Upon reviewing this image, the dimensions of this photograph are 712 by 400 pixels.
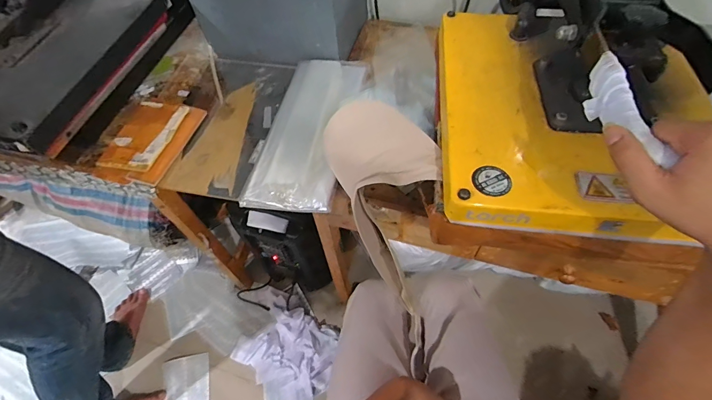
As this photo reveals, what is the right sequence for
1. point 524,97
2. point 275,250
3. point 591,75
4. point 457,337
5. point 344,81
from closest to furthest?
point 591,75
point 524,97
point 457,337
point 344,81
point 275,250

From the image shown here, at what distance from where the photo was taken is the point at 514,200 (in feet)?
1.328

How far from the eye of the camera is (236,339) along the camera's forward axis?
123.8 centimetres

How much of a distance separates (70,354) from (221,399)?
1.609 feet

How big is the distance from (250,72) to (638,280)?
0.882m

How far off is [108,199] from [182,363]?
0.585 m

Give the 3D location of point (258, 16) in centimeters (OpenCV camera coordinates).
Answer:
(-20.1, -37.8, 76.0)

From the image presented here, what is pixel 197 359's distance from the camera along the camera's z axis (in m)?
1.216

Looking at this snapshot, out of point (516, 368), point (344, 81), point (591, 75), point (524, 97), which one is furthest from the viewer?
point (516, 368)

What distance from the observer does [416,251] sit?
822mm

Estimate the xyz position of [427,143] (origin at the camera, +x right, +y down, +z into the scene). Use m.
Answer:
(0.095, -0.076, 0.491)

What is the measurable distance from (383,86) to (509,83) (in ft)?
0.974

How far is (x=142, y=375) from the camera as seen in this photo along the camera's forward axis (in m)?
1.178

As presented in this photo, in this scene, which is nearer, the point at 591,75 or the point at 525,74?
the point at 591,75

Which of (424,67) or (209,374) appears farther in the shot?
(209,374)

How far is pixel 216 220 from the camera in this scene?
1456 mm

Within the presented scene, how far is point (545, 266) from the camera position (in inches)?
26.07

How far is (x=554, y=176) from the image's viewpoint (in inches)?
16.29

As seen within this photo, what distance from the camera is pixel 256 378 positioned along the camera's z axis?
1185 mm

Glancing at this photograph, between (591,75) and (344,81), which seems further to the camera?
(344,81)

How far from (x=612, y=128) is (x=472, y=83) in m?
0.230

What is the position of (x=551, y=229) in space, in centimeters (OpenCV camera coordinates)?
(22.2, 3.3, 41.9)

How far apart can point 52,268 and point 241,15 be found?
0.656 metres
